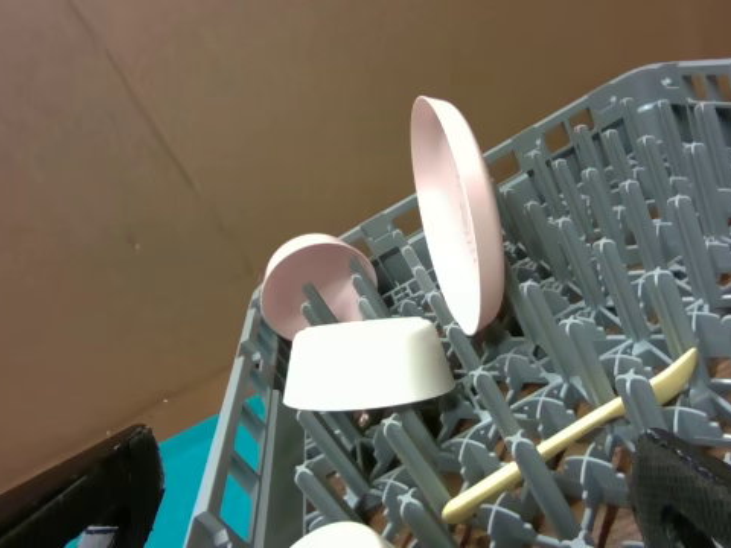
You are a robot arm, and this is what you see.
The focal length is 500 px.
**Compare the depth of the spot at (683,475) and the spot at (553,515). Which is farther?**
The spot at (553,515).

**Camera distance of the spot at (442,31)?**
21.1 inches.

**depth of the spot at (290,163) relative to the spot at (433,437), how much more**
9.7 inches.

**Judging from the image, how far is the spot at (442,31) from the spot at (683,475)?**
21.7 inches.

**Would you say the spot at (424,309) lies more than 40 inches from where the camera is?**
No.

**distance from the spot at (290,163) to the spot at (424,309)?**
9.3 inches.

